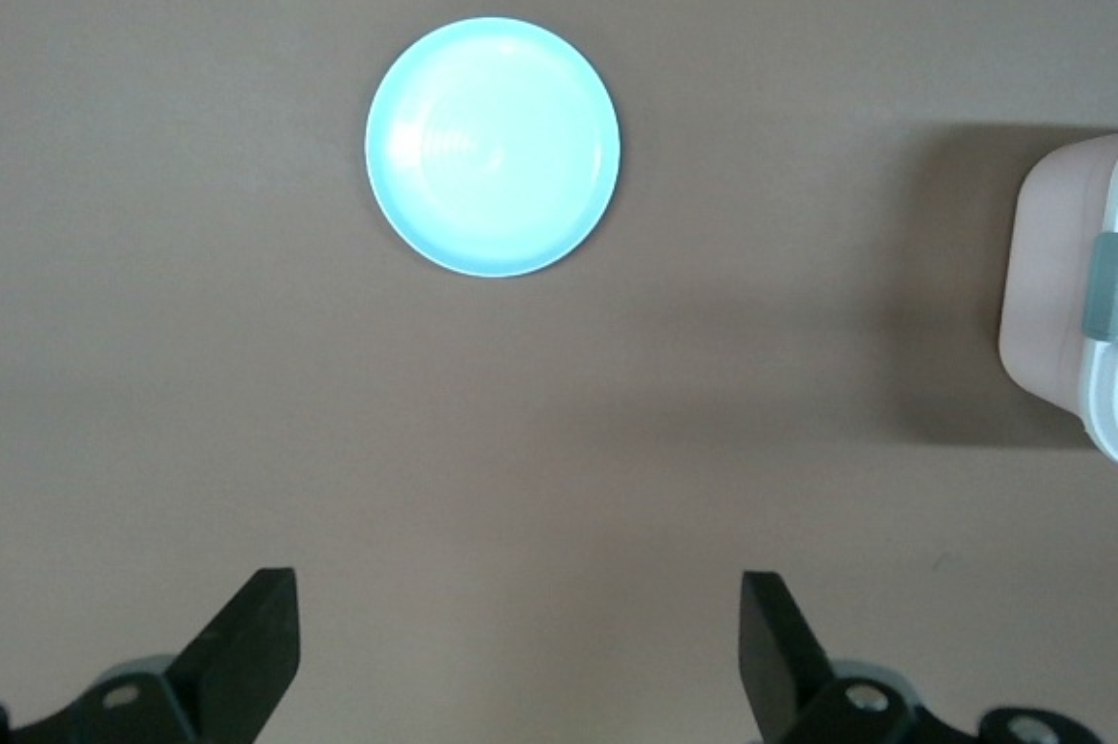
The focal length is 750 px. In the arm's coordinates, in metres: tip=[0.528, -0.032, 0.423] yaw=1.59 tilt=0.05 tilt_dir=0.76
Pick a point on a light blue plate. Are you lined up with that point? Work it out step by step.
Light blue plate: pixel (493, 136)
Going straight down, the gripper lands at: (533, 339)
Offset right in the picture ≈ -0.027 m
Offset up in the picture ≈ 0.155 m
Picture right, in the arm's axes = (cos(yaw), sin(yaw)) = (cos(1.59), sin(1.59)) = (-0.019, 1.000)
Picture up, in the arm's axes = (-sin(yaw), cos(yaw)) = (-1.000, -0.019)
Move = offset right * picture right + offset up * picture up = -0.027 * (-0.019, 1.000) + 0.155 * (-1.000, -0.019) = (-0.154, -0.030) m
Goal = tip + move = (0.528, -0.032) + (-0.154, -0.030) = (0.374, -0.062) m
Length of the move = sqrt((-0.154)^2 + (-0.030)^2) = 0.157 m
Lined up (within 0.02 m)? 0.157 >= 0.02, so no
